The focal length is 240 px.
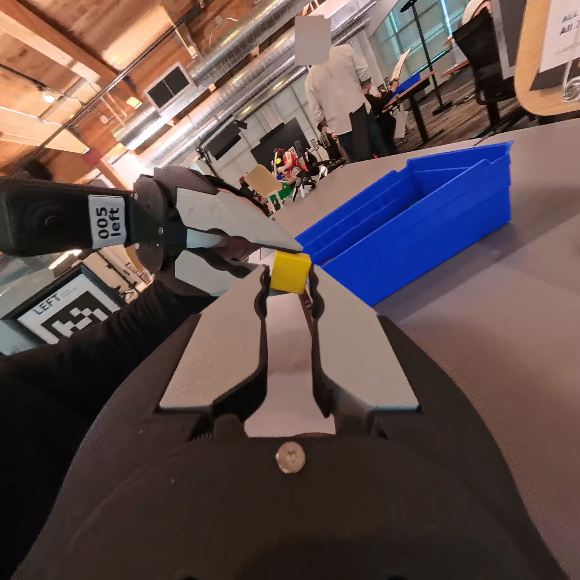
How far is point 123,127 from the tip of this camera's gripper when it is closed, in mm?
4999

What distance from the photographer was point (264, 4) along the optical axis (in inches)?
132.35

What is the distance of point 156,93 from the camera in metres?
3.549

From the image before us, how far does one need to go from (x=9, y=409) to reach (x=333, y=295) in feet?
1.454

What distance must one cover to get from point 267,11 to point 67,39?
2512 mm

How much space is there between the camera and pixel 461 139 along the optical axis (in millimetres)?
3006

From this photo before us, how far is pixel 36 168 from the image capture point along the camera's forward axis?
13.301ft

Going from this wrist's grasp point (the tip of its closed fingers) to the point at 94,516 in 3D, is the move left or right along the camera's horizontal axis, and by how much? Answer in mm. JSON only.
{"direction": "left", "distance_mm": 34}

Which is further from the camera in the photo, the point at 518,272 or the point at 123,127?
the point at 123,127

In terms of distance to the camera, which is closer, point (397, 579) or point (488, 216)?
point (397, 579)

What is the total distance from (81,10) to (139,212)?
4.374m

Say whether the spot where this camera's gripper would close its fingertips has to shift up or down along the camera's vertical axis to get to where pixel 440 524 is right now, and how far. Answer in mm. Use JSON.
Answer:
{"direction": "down", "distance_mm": 54}

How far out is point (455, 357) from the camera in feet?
0.767

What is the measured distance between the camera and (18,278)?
3.586 meters

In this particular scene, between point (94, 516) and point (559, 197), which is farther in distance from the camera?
point (559, 197)

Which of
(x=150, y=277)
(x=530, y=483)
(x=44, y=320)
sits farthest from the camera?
(x=150, y=277)

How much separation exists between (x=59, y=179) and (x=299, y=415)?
6.023 meters

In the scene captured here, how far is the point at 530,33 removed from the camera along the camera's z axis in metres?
0.214

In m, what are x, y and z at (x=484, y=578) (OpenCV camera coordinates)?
(0.029, 0.043, 0.036)

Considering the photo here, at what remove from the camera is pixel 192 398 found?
6.5 cm

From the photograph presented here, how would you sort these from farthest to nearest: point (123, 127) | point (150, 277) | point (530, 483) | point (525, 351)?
point (123, 127)
point (150, 277)
point (525, 351)
point (530, 483)

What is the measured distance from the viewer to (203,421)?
2.41 inches

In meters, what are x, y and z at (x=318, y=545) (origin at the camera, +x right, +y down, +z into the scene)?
(0.005, 0.041, 0.039)

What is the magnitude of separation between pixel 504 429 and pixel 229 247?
0.827ft

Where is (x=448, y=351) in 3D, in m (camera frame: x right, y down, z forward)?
(0.157, 0.061, 0.241)

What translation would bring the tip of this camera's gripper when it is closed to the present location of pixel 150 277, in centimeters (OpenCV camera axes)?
(-138.4, -11.0, 226.4)

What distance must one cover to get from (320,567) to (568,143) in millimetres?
636
